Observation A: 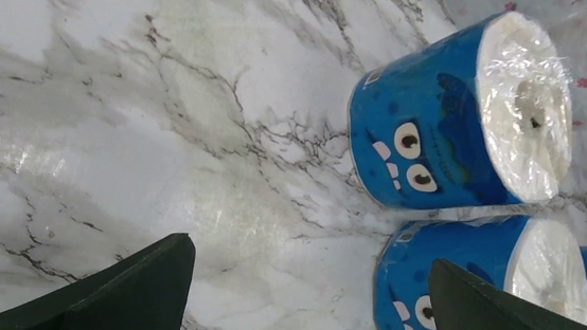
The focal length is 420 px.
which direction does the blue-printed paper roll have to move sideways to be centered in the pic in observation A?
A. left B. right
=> A.
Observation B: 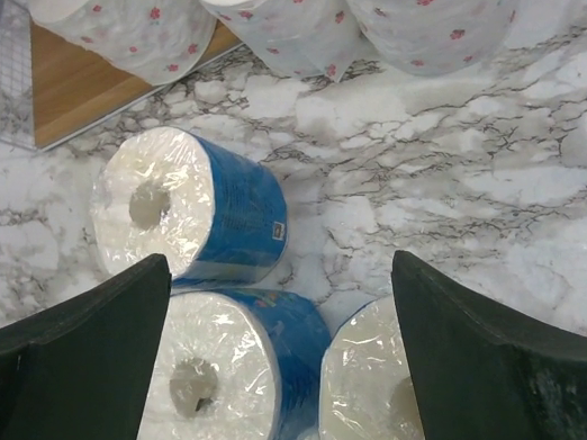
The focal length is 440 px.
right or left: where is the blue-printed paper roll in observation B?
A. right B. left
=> B.
